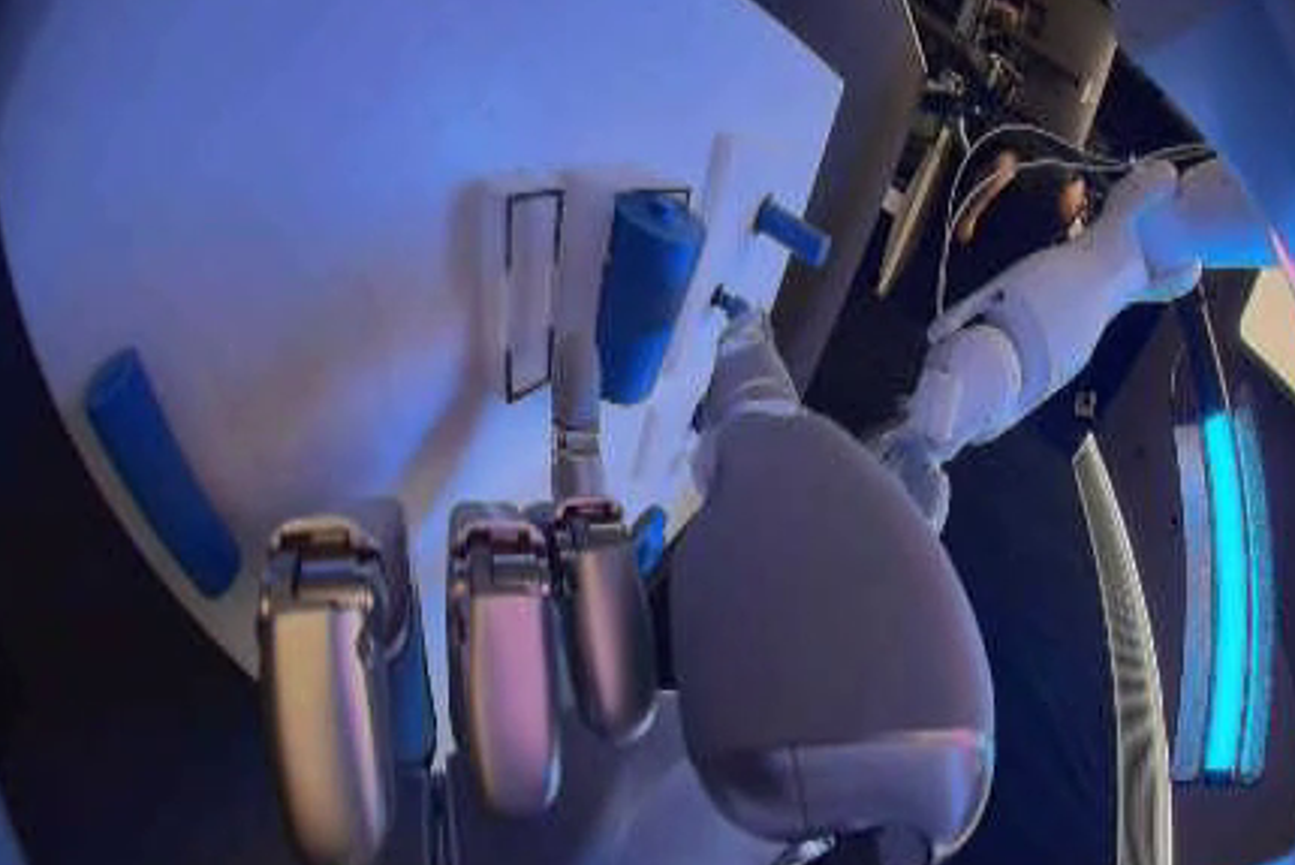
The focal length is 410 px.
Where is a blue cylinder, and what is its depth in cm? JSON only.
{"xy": [655, 245], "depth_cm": 11.5}
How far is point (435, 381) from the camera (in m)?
0.115
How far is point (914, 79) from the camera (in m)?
0.385
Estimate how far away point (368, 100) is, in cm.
6.1
